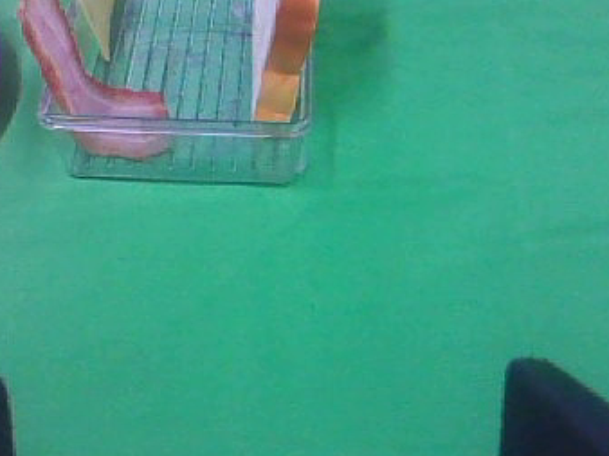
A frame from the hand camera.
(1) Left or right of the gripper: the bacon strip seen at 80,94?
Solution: left
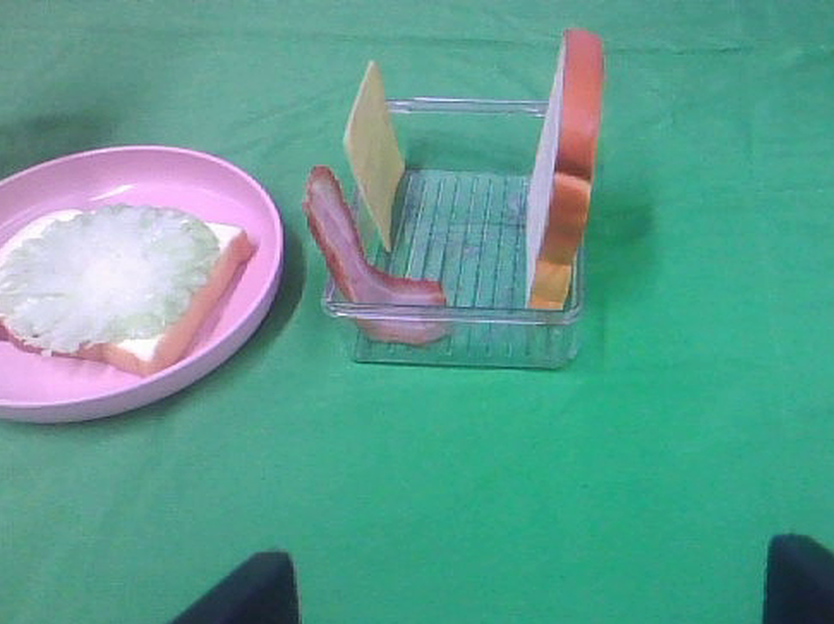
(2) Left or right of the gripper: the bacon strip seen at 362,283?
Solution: left
